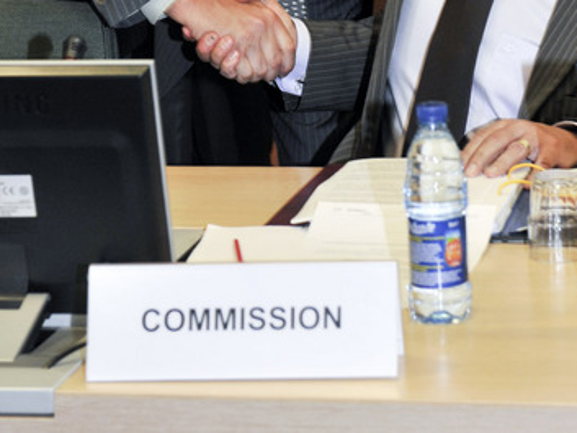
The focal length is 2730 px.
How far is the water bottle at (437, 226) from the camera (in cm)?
277.4
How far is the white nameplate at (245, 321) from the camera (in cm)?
265.1
